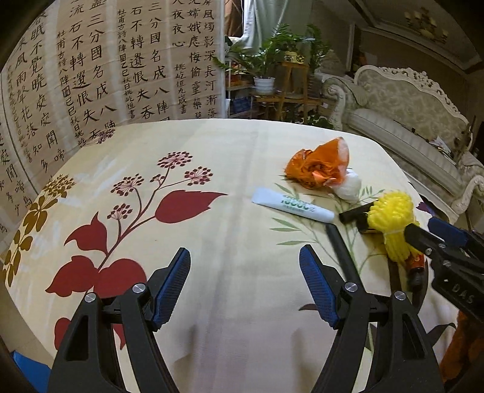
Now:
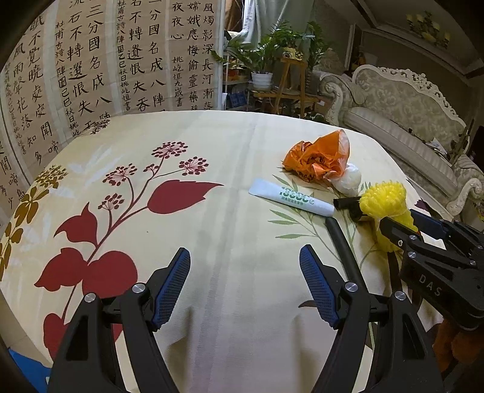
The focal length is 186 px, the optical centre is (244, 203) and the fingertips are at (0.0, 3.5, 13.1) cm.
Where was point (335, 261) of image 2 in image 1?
[335, 264]
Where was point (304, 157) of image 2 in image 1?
[305, 165]
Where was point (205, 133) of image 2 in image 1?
[209, 142]
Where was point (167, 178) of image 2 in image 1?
[173, 189]
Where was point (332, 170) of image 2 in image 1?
[332, 177]
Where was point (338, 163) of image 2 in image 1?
[337, 170]
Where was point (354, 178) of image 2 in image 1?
[354, 184]
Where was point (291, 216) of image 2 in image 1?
[292, 223]
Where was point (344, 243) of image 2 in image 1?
[343, 248]
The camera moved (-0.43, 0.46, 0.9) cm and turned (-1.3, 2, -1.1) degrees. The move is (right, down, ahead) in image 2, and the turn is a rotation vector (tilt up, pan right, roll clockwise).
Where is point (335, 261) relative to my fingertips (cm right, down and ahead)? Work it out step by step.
Same point in image 1: (335, 264)
Lens distortion: noticeable, but triangulation still works here
Without the rotation = (335, 264) rotated by (1.3, -2, 1.1) degrees = (325, 260)
Shift in x = 325 − 335 = -10 px
Pixels from centre = 325 − 244 = 81 px
Depth = (focal length × move right − pixels from centre × move ahead) / shift = (186 × (-0.43) − 81 × 0.9) / (-10) = (-79.98 − 72.9) / (-10) = -152.88 / (-10) = 15.3 cm
Right of the camera ≈ 8.5 cm
Down from the camera ≈ 5.4 cm
From the fingertips = (right, down, depth) − fingertips = (8.5, 5.4, 15.3) − (0.0, 3.5, 13.1) = (8.5, 1.9, 2.2) cm
Would closing now pinch that exact spot? no
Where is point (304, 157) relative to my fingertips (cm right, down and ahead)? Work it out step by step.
Same point in image 1: (305, 165)
Lens distortion: small
Without the rotation = (305, 165) rotated by (1.3, -2, 1.1) degrees = (299, 162)
Shift in x = 299 − 304 = -5 px, too small to triangulate
Estimated depth ≈ 21.8 cm
Right of the camera ≈ 7.4 cm
Down from the camera ≈ -5.6 cm
From the fingertips = (right, down, depth) − fingertips = (7.4, -5.6, 21.8) − (0.0, 3.5, 13.1) = (7.4, -9.1, 8.7) cm
Would closing now pinch that exact spot? no
